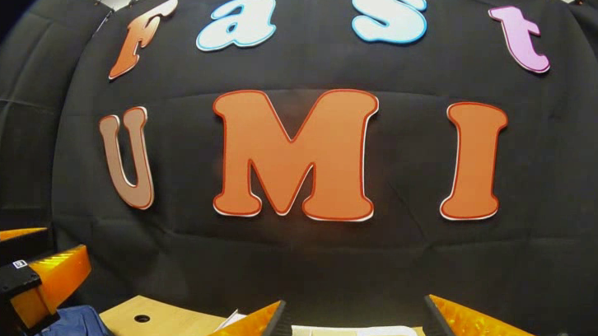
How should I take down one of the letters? Peel it off gently by its edges.
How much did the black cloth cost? I can't tell its price from the photo.
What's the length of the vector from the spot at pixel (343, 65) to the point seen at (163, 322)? Somewhere around 0.945 m.
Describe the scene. Colorful cut-out letters are fixed to a wrinkled black cloth backdrop, in two rows. Along the bottom edge are orange pointed gripper parts, a light wood-colored surface and some dark blue fabric.
